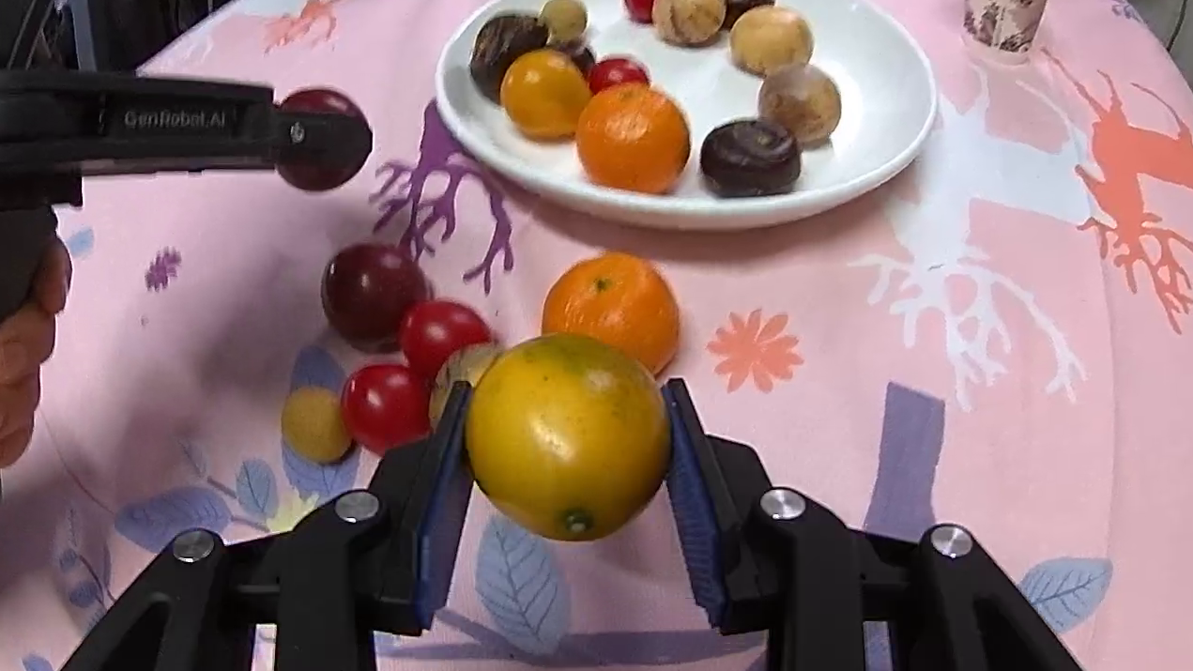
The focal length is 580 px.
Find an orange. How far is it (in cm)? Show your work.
Position in the image: (619, 300)
Edges: (554, 282), (680, 328)
Span in the image = sqrt((680 - 554)^2 + (328 - 282)^2) = 134 px
True span ≈ 4.2 cm
Distance = focal length * true span / span in the image = 580 * 4.2 / 134 = 18.2 cm
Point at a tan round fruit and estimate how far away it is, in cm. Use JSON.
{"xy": [770, 38], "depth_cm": 27.2}
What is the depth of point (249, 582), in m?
0.062
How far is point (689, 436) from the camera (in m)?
0.098
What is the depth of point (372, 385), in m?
0.170
